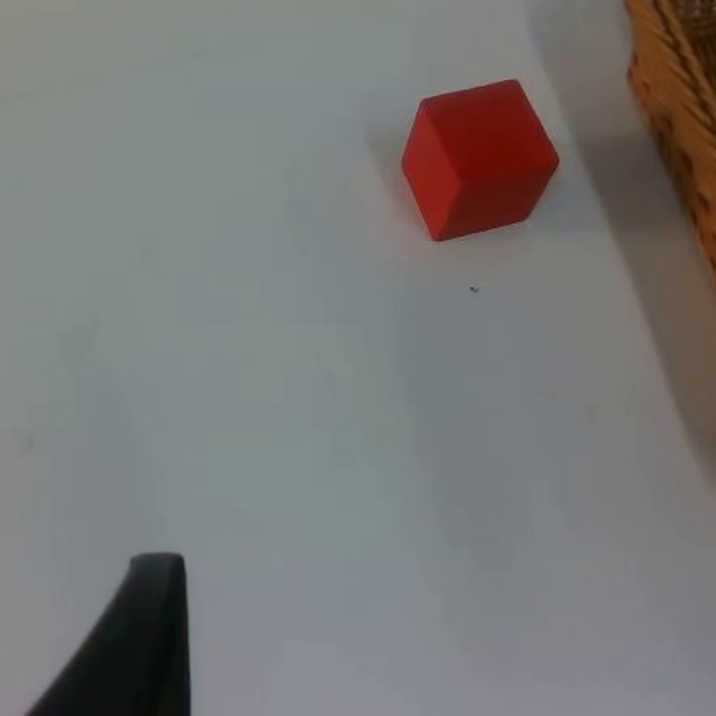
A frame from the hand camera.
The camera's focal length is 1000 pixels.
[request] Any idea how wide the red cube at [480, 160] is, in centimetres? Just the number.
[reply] 6.7
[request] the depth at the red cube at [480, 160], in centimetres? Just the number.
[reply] 43.6
